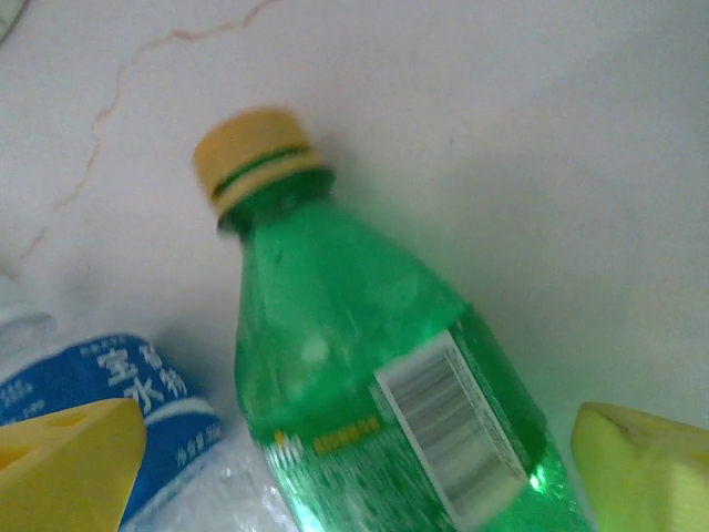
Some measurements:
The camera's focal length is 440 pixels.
camera-to-blue-labelled bottle near column 122, row 377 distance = 4.8 in
depth to the green bottle near column 377, row 377 = 2.9 in
camera-to-yellow cap near column 255, row 155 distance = 3.9 in
more distant: point column 216, row 498 or point column 287, row 34 = Point column 216, row 498
distance the green bottle near column 377, row 377 to the blue-labelled bottle near column 122, row 377 = 3.3 in
range the yellow cap near column 255, row 155 to point column 216, row 498 = 5.2 in
